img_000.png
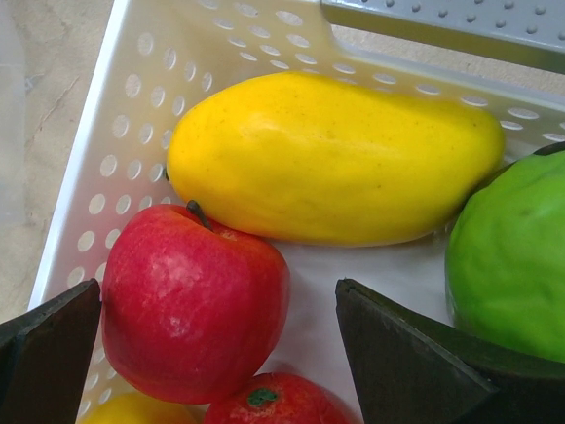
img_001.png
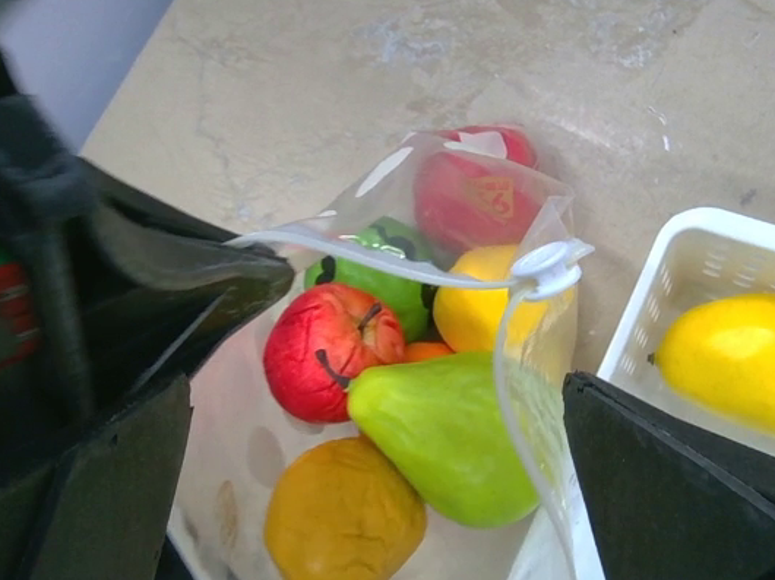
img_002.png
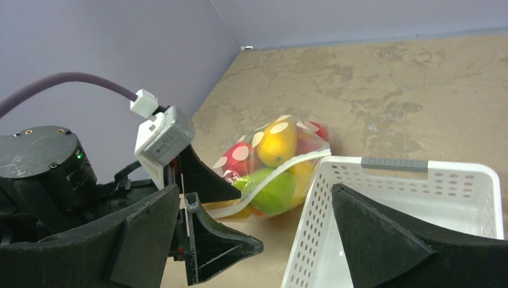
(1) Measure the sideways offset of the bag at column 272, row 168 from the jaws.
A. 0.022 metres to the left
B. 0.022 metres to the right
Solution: B.
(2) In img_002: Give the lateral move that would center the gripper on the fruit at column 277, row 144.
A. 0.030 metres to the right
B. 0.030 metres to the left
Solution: A.
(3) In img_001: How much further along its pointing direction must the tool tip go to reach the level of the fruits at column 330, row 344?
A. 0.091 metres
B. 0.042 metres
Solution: A.
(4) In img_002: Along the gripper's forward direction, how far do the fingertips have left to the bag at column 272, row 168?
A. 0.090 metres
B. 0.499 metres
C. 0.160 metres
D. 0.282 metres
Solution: C.
